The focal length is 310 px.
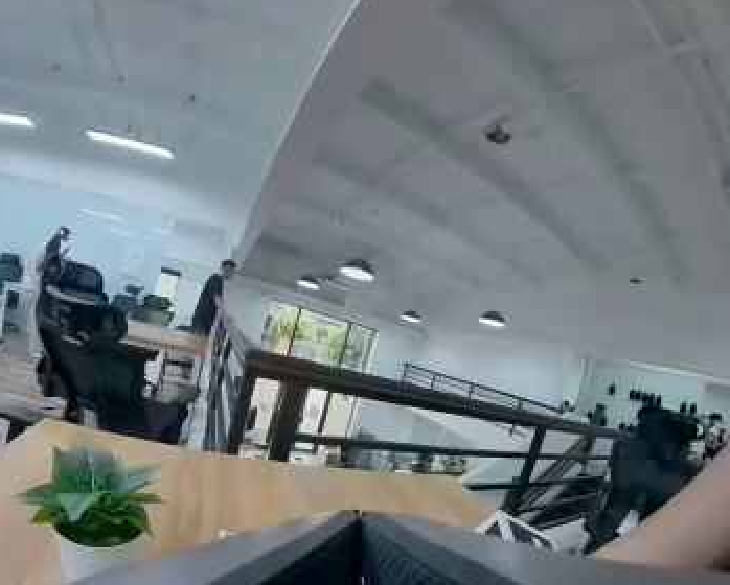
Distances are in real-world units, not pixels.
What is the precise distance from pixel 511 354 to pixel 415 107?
16.117ft

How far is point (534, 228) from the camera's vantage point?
469.4cm

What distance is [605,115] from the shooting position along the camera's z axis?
245.6 centimetres

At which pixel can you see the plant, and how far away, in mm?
(88,506), 194 mm

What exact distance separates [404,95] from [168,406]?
349.1 centimetres

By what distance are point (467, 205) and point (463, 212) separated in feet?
0.625

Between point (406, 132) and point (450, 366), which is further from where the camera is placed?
point (450, 366)

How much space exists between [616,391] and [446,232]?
4.359m

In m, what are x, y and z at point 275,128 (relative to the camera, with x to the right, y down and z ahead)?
(-1.153, -2.193, 4.015)

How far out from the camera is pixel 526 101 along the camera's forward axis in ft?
8.946

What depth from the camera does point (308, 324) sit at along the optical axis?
20.879ft

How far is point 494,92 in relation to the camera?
2.779m

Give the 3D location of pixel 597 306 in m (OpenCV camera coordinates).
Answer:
(4.466, 0.090, 5.374)

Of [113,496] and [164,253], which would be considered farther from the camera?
[164,253]

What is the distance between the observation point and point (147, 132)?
4.264 metres

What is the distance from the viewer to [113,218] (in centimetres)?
417.1

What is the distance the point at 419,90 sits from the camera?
3.061 m

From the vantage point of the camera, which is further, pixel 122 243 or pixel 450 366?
pixel 450 366
